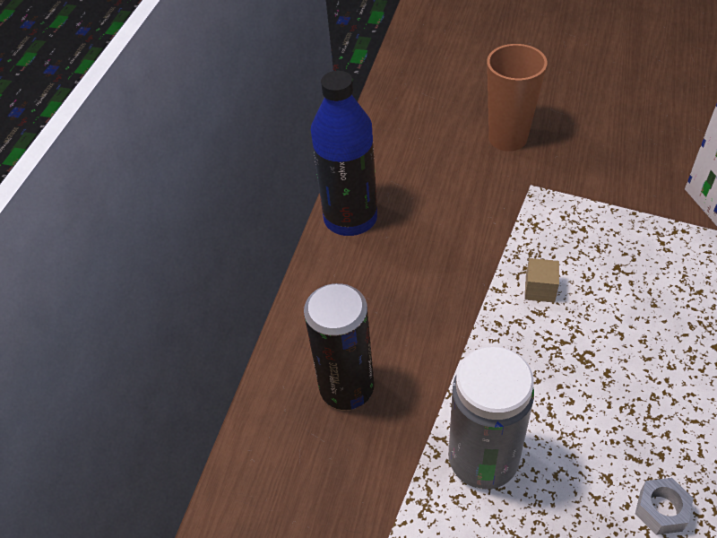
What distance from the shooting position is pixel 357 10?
242.5 centimetres

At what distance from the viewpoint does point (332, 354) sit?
2.148 ft

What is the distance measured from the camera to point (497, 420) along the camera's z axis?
579 mm

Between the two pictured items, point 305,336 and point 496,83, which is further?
point 496,83

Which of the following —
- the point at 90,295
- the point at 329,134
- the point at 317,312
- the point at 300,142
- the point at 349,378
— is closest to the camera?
the point at 317,312

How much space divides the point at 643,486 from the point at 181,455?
2.431 feet

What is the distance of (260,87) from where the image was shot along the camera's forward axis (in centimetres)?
124.0

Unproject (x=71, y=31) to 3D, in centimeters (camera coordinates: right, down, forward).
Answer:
(-90.5, -74.7, 244.8)

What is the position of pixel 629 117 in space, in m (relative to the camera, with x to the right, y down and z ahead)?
(0.337, -0.188, 0.965)

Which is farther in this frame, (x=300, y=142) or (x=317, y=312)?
(x=300, y=142)

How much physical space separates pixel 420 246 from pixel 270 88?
1.805 ft

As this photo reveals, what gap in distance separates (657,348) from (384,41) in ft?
1.92

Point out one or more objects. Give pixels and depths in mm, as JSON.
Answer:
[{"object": "cup", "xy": [513, 93], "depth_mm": 864}, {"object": "cube", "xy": [541, 280], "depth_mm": 774}]

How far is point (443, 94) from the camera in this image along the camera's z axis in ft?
3.33

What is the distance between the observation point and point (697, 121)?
95.4cm

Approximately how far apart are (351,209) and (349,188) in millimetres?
31

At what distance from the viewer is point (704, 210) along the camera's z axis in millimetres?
859

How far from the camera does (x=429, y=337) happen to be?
0.78 m
